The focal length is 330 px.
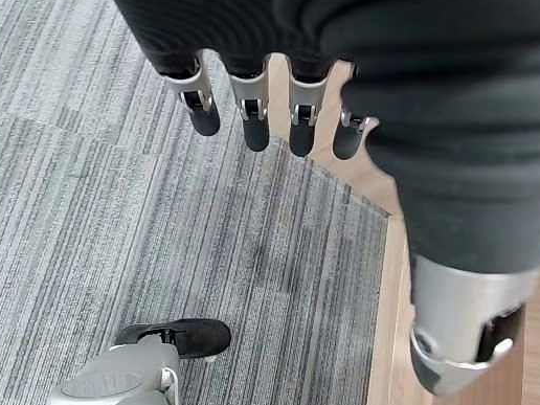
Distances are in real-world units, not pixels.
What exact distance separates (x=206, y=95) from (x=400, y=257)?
61.1cm

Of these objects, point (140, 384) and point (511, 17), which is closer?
point (511, 17)

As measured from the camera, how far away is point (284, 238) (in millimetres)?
647

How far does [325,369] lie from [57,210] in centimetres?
55.8

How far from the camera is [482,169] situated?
52 millimetres

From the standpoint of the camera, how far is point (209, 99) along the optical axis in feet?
0.54

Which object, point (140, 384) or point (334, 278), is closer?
point (140, 384)

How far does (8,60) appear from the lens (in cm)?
57.4

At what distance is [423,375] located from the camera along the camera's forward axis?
0.09 metres

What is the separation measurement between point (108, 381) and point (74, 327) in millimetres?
330

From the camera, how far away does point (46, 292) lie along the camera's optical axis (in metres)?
0.51

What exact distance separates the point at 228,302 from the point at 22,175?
395mm

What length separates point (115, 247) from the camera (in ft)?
1.82

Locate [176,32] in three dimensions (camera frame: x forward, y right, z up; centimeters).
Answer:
(8.3, -2.2, 4.1)

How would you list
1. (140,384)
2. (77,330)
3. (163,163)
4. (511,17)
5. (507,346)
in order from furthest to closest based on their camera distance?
(163,163)
(77,330)
(140,384)
(507,346)
(511,17)

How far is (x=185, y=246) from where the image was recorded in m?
0.59

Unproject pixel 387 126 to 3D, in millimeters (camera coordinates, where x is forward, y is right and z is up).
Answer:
(61, 22, 14)

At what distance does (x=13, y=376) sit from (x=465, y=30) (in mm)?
653

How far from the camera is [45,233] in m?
0.53

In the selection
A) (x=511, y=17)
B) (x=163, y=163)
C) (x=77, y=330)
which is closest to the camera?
(x=511, y=17)

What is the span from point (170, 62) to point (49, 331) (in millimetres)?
552

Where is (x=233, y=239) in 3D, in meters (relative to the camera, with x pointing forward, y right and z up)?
(0.616, -0.068, -0.070)

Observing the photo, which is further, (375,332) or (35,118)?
(375,332)
